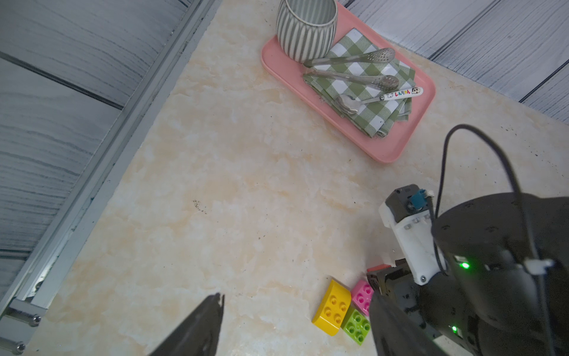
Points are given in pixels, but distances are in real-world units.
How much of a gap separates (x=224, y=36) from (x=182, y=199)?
28.2 cm

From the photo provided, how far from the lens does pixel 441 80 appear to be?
417mm

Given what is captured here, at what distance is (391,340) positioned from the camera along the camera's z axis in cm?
7.4

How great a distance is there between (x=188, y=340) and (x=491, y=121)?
59.8cm

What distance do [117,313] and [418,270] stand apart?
0.36 metres

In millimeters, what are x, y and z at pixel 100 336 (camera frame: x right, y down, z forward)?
(-237, 170, 244)

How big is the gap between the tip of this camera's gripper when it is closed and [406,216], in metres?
0.17

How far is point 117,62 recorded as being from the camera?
12.30 inches

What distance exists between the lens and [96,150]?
310mm

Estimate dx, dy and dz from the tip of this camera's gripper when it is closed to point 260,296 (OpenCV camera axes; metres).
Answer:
(-0.044, 0.092, 0.185)

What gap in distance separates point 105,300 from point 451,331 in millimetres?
382

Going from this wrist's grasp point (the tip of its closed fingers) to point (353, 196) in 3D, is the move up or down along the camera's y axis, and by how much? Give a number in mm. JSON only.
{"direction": "up", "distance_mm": 38}

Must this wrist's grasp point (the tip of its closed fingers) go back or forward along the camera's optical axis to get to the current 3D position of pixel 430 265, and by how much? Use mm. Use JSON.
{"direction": "forward", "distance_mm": 104}

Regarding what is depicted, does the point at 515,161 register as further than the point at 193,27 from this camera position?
Yes

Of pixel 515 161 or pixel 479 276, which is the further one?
pixel 515 161

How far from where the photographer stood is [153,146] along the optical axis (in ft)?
0.99

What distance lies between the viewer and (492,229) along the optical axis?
12.2 cm

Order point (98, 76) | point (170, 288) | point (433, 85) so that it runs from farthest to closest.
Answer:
point (433, 85), point (98, 76), point (170, 288)

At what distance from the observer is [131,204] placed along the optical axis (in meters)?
0.28

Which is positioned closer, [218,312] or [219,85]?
[218,312]

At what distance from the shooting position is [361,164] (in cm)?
34.6

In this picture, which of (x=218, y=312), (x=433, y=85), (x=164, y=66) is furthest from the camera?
(x=433, y=85)

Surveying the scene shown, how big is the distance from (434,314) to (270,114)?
32.2cm

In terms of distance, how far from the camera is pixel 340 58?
35.1cm

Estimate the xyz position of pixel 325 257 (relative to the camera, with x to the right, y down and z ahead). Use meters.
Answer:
(0.051, 0.098, 0.304)

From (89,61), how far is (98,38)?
3.3 centimetres

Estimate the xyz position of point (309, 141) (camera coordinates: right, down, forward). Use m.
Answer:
(0.032, -0.075, 0.340)
